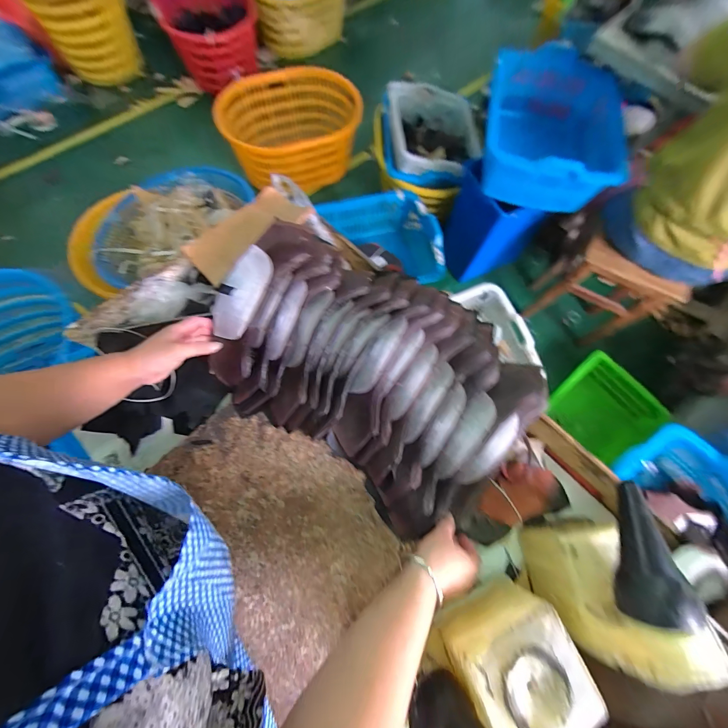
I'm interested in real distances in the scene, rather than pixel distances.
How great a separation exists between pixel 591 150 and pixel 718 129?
67.3cm

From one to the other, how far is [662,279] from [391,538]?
1.150 metres

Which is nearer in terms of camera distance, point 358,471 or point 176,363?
point 176,363

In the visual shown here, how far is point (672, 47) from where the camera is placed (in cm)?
86.8

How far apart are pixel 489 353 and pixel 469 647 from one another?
366 mm

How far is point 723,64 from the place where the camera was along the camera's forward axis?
25.82 inches

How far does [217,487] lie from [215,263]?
14.43 inches

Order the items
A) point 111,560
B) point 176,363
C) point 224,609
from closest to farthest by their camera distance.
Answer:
1. point 111,560
2. point 224,609
3. point 176,363

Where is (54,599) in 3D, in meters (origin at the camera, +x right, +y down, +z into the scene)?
(-0.164, 0.125, 0.171)

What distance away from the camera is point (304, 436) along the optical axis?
20.05 inches

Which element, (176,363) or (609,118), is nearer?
(176,363)

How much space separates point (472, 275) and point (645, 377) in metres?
0.934

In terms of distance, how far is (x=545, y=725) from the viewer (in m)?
0.315

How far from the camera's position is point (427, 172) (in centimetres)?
127.4

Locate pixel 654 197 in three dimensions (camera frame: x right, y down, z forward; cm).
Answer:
(76.3, -43.6, 84.9)

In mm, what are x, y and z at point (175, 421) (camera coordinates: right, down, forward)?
(-306, 94, 526)

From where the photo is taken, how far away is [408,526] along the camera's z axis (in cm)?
46.1

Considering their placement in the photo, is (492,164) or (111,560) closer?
(111,560)

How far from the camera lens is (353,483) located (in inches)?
19.43

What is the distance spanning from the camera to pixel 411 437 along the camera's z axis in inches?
18.61

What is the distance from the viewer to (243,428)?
50.9 cm

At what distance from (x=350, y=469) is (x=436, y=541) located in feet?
0.515

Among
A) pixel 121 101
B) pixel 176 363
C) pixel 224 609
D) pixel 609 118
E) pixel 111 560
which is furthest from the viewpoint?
pixel 121 101
